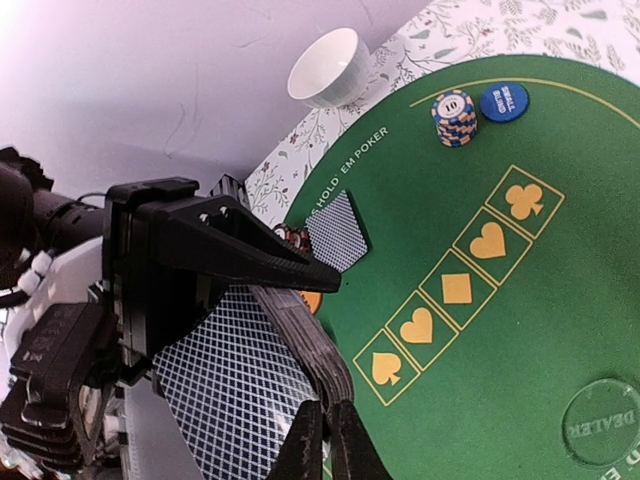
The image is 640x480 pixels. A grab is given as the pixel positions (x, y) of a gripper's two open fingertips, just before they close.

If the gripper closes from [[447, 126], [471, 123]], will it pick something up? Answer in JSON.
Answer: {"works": false, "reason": "too_narrow"}

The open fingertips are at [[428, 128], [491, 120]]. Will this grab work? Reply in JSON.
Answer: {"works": true}

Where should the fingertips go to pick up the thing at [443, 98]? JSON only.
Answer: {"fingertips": [[430, 141], [486, 105]]}

